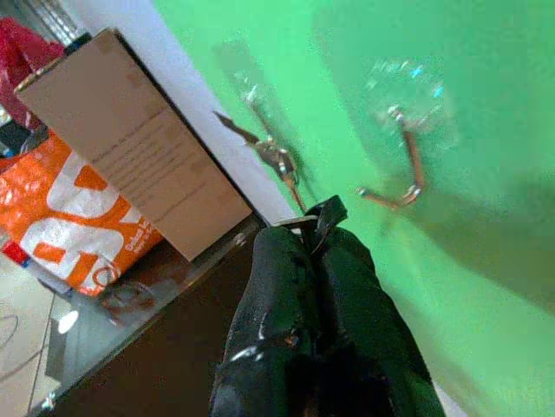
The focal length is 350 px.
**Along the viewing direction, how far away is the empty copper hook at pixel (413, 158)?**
3.6 inches.

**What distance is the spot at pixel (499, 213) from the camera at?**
3.2 inches.

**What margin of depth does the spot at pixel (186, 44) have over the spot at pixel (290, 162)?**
1.3 inches.

